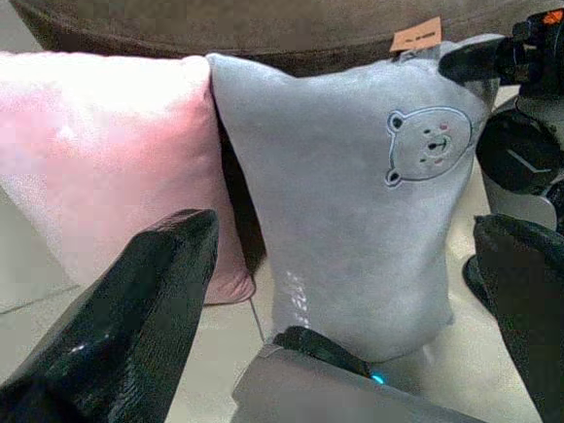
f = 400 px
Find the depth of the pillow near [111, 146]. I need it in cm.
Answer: approximately 34.7 centimetres
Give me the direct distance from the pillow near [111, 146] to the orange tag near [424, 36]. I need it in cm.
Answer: approximately 29.8 centimetres
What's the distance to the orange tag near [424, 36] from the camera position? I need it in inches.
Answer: approximately 14.1 inches
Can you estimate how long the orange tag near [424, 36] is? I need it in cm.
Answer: approximately 4.6 centimetres
